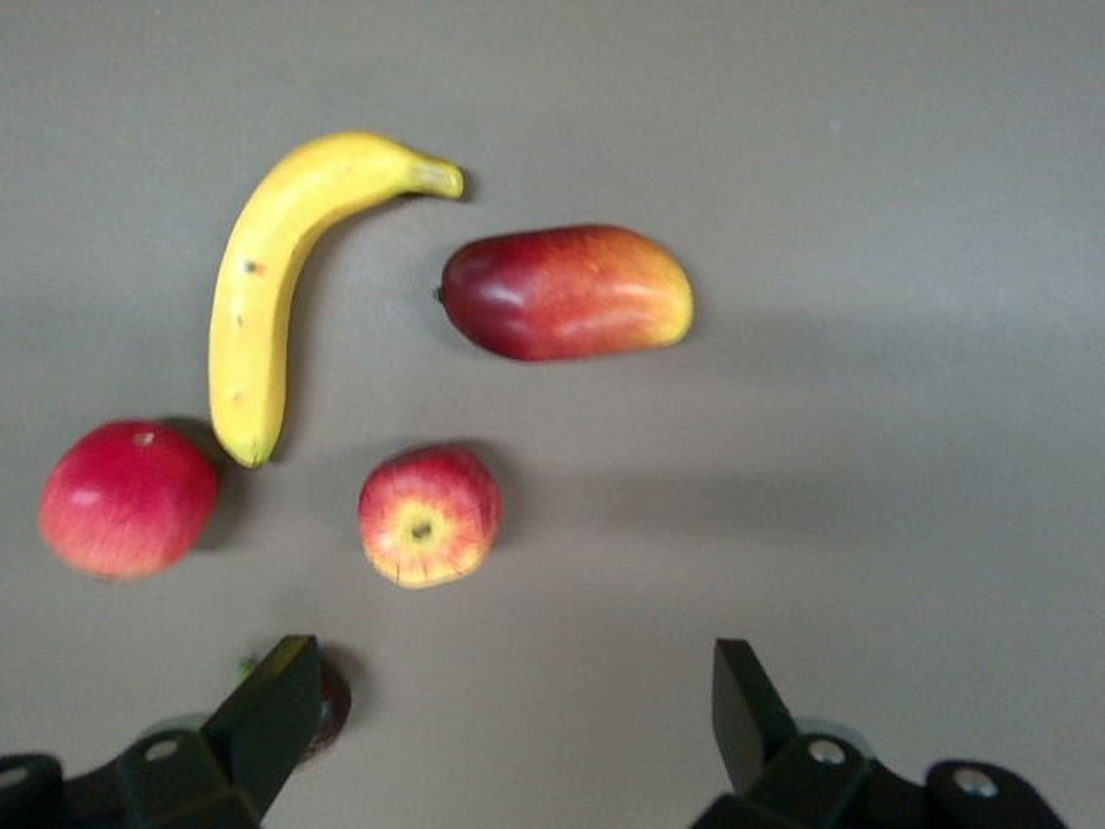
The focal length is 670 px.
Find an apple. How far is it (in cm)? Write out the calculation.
Location: (427, 508)
Endpoints: (361, 532), (500, 497)
Apparent size = √((500 - 361)² + (532 - 497)²) = 143 px
Actual size ≈ 7.1 cm
Depth = focal length · actual size / apparent size = 670 · 7.1 / 143 = 33.3 cm
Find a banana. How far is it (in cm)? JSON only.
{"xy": [339, 173], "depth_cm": 32.4}
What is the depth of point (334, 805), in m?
0.42
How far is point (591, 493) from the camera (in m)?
0.38
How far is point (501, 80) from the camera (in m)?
0.34
